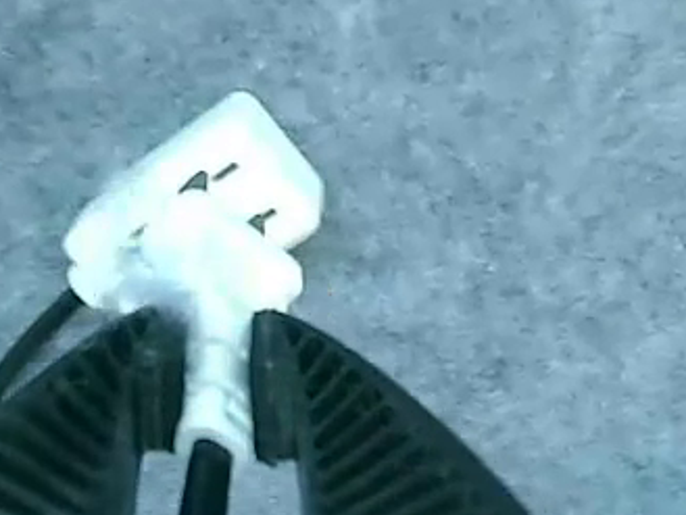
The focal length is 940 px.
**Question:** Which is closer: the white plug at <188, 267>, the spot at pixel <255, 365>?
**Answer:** spot at pixel <255, 365>

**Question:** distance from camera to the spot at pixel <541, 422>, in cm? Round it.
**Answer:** 23

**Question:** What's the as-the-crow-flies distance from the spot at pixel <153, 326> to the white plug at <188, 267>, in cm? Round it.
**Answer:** 2

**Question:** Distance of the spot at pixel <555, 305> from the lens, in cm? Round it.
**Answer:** 22

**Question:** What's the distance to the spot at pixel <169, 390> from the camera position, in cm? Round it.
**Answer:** 12

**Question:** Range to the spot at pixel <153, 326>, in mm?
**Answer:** 125

